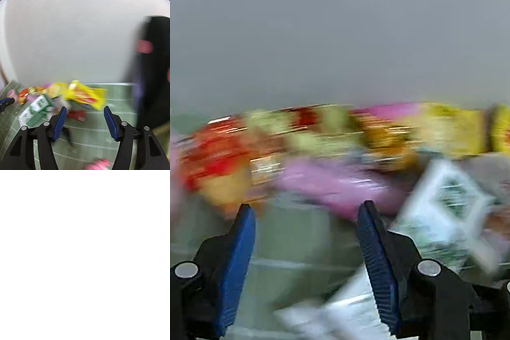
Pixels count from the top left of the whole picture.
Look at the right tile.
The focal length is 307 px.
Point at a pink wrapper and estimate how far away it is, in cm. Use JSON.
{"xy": [336, 187], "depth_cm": 23.1}
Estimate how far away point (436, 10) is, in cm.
21.0
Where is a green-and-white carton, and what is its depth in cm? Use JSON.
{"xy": [446, 214], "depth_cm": 20.2}
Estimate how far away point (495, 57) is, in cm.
23.5
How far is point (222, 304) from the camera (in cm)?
7.0
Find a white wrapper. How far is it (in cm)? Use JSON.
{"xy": [352, 334], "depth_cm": 15.7}
